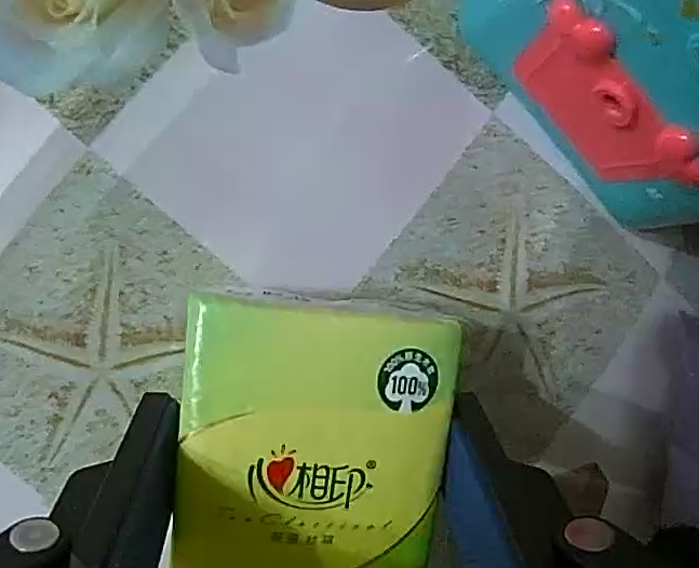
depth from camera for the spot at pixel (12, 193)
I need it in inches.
5.0 inches

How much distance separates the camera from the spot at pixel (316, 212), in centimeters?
14.1 centimeters

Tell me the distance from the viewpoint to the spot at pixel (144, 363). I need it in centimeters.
13.4 centimeters

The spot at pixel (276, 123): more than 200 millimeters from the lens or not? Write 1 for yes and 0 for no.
0

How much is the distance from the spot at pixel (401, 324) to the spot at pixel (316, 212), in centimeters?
4.0 centimeters

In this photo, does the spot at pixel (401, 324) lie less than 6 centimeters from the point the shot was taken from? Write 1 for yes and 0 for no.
0

